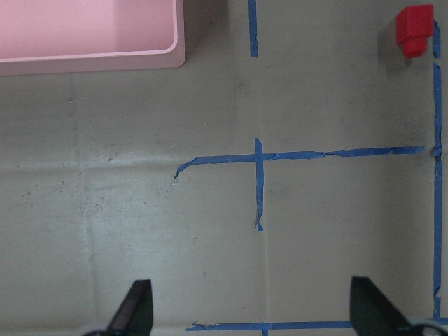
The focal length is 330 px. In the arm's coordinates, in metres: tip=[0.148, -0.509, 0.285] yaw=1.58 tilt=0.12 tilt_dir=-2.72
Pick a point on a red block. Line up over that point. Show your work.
Red block: pixel (414, 29)
Where the gripper would land: (244, 208)
Error right in the image ≈ 0.211 m
Error up in the image ≈ 0.220 m
Image right, in the arm's axes = (cos(yaw), sin(yaw)) = (cos(1.58), sin(1.58)) = (-0.009, 1.000)
Image up, in the arm's axes = (-sin(yaw), cos(yaw)) = (-1.000, -0.009)
Move = error right × image right + error up × image up = 0.211 × (-0.009, 1.000) + 0.220 × (-1.000, -0.009) = (-0.222, 0.209) m
Goal = tip + move = (0.148, -0.509) + (-0.222, 0.209) = (-0.074, -0.300) m
Length of the move = √((-0.222)² + 0.209²) = 0.305 m
Lined up already (within 0.02 m)? 0.305 ≥ 0.02, so no
